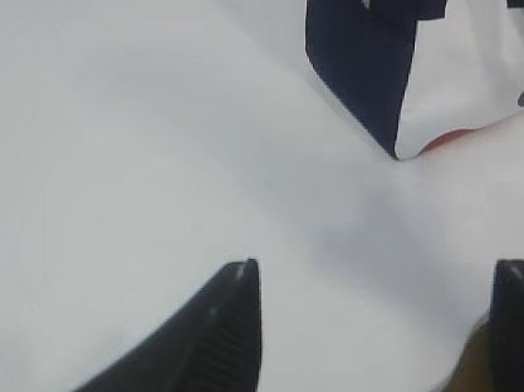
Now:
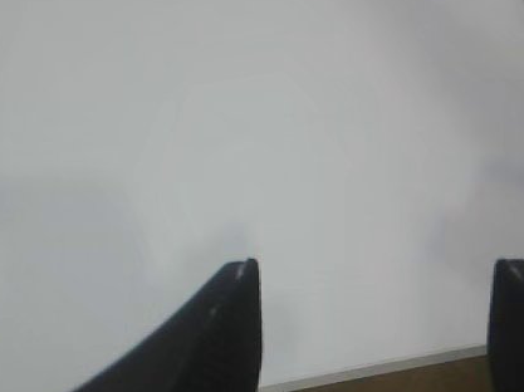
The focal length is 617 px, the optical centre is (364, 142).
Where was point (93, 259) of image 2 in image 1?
out of view
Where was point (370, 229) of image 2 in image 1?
hidden
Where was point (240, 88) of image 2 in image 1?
[35, 229]
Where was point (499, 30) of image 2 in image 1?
[298, 123]
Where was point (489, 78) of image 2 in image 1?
[296, 170]
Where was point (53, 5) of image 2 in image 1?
out of view
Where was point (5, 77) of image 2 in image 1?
out of view
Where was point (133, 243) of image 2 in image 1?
out of view
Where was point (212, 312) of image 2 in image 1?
on the gripper
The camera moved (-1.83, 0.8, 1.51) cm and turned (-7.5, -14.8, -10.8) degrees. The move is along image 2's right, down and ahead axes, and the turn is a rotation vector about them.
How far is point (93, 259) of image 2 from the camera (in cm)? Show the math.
Match in image 1: out of view, so can't triangulate
Depth ≈ 36.7 cm
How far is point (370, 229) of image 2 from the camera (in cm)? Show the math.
Match in image 1: hidden, so can't triangulate
Depth ≈ 37.0 cm
